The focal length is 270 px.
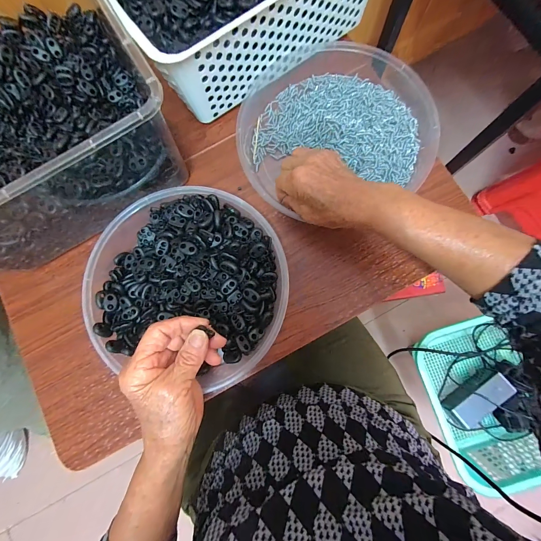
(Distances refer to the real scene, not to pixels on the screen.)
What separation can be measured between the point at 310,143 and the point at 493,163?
3.179ft

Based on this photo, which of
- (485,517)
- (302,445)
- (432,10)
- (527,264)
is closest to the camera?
(485,517)

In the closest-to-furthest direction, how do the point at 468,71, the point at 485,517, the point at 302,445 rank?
the point at 485,517 → the point at 302,445 → the point at 468,71

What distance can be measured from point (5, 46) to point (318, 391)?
58.5cm

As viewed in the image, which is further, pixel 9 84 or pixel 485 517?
pixel 9 84

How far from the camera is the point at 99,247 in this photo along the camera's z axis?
309 mm

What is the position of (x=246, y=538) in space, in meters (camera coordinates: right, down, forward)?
(-0.019, 0.209, 0.211)

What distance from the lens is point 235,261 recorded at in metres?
0.29

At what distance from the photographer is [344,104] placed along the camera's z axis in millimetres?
329

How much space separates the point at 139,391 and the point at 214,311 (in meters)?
0.11

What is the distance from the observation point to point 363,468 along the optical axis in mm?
226

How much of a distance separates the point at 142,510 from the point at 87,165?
327 millimetres

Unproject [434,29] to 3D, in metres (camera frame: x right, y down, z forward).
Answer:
(0.529, -0.779, 0.869)

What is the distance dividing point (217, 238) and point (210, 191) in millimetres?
61

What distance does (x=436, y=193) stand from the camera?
0.34 m

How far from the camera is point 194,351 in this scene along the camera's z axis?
24.3 cm

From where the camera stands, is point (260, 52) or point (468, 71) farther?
point (468, 71)

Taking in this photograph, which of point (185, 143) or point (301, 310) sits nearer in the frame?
point (301, 310)

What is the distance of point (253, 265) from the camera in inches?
11.84

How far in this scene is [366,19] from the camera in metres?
0.68

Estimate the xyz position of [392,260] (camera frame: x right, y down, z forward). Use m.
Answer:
(0.148, -0.012, 0.328)

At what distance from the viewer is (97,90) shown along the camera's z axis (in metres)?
0.36

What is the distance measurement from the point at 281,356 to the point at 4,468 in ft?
3.25
